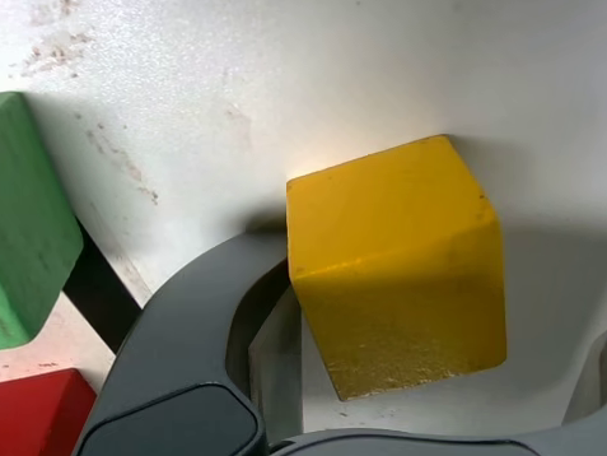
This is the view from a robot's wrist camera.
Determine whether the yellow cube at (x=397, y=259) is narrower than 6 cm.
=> yep
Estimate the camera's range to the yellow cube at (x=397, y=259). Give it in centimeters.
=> roughly 8.9 cm
